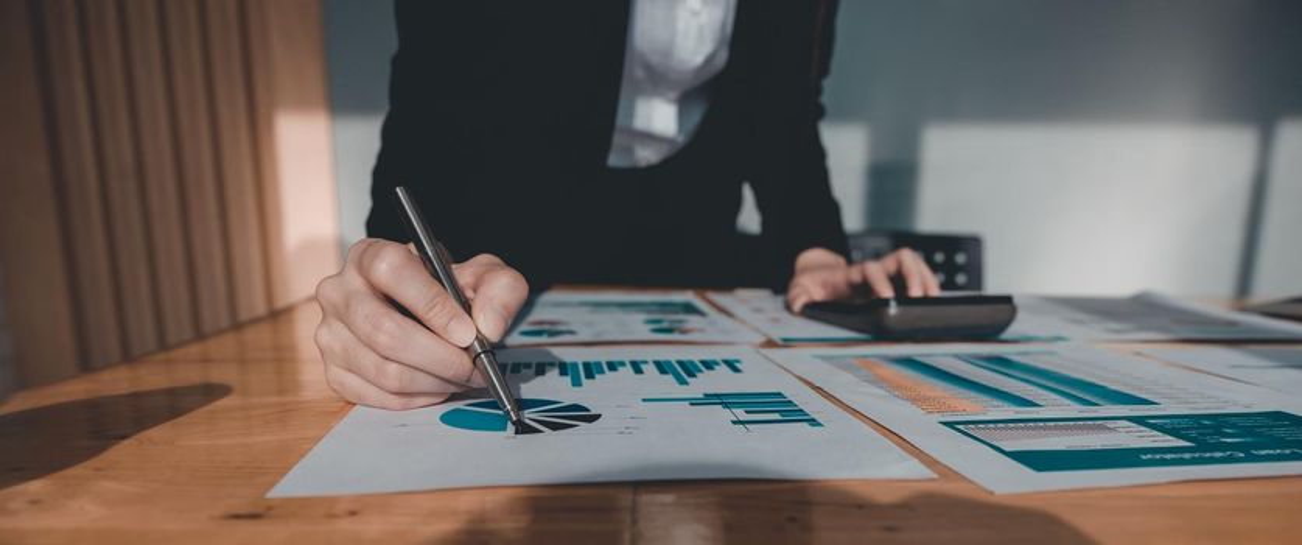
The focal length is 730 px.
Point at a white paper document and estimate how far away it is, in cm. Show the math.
Location: (605, 427)
Endpoints: (269, 492), (913, 460)
Size in the image = √((913 - 269)² + (492 - 460)²) = 645 px
Actual size ≈ 28.3 cm
Depth = focal length · actual size / size in the image = 730 · 28.3 / 645 = 32.0 cm
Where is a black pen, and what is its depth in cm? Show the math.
Location: (448, 282)
Endpoints: (399, 186), (517, 425)
Size in the image = √((517 - 399)² + (425 - 186)²) = 267 px
Actual size ≈ 13.4 cm
Depth = focal length · actual size / size in the image = 730 · 13.4 / 267 = 36.6 cm
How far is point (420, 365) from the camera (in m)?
0.348
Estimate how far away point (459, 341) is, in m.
0.349
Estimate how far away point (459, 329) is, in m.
0.349
